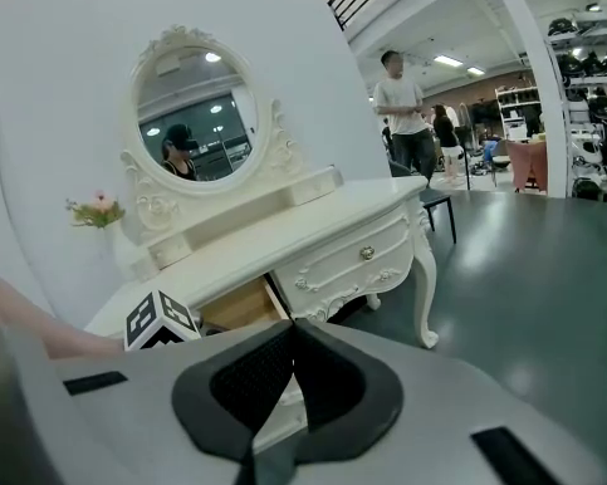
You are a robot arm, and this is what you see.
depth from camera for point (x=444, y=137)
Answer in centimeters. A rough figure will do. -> Close to 264cm.
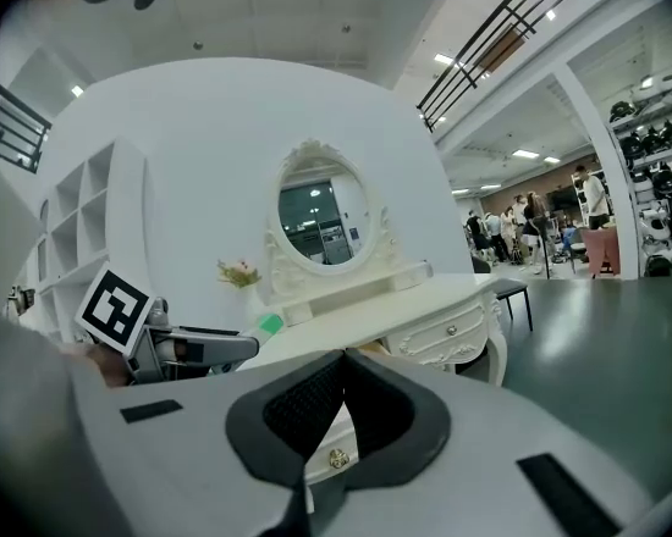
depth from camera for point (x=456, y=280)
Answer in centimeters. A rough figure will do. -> Close to 67cm.
